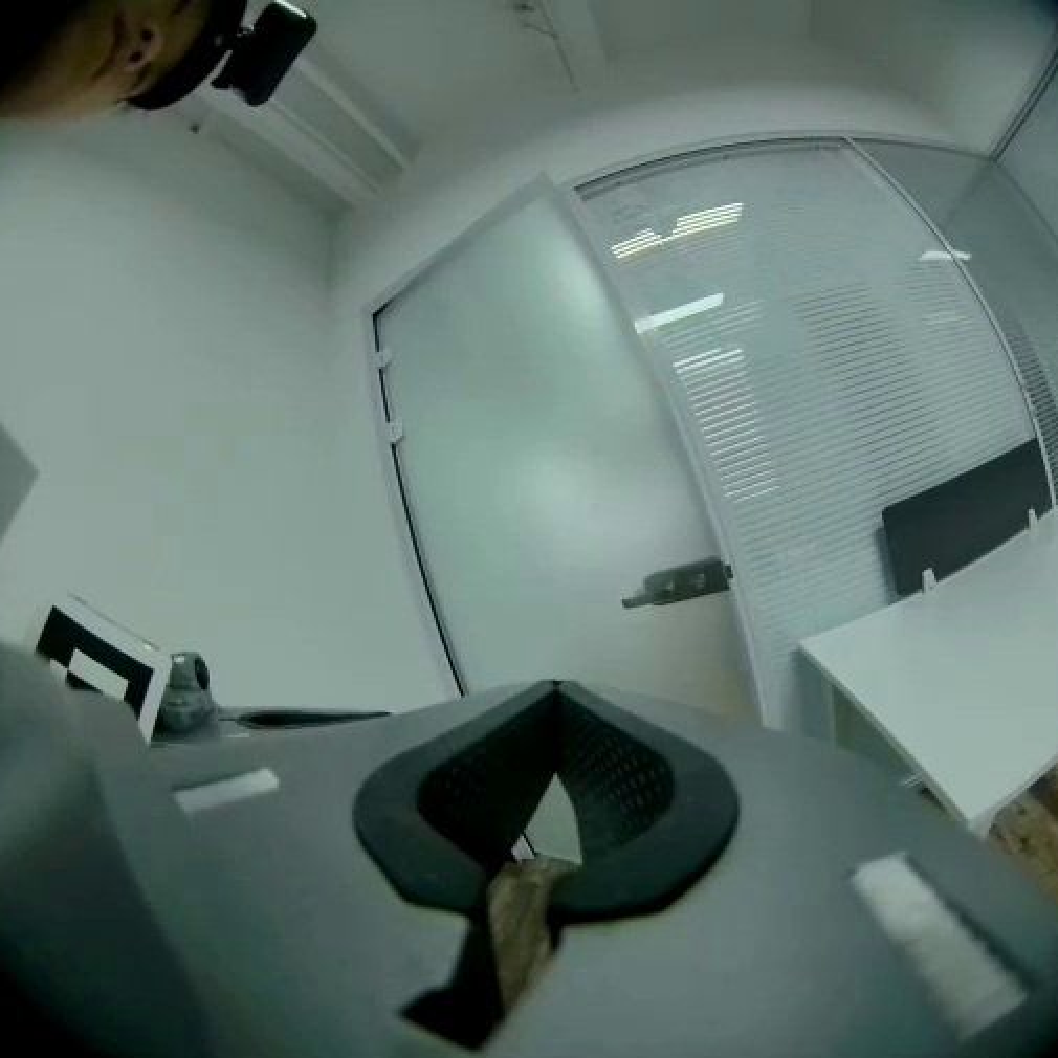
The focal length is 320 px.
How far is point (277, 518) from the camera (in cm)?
79.6
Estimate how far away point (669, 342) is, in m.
0.727
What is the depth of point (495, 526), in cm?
89.2
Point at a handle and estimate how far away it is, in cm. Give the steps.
Pixel: (679, 587)
Edge pixels: (625, 597), (731, 571)
Size in pixels = sqrt((731 - 625)^2 + (597 - 571)^2) = 109 px
Actual size ≈ 26.6 cm
Depth = focal length * actual size / size in pixels = 320 * 26.6 / 109 = 78.1 cm
